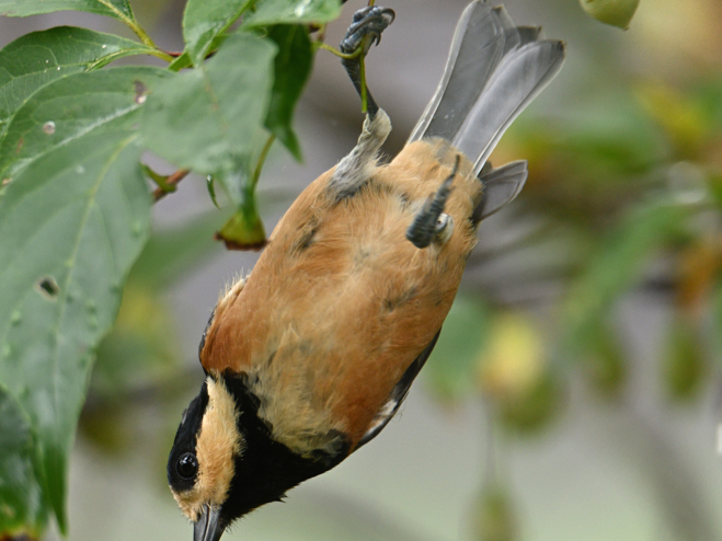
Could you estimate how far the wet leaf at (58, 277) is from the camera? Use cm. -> That's 25.5 cm.
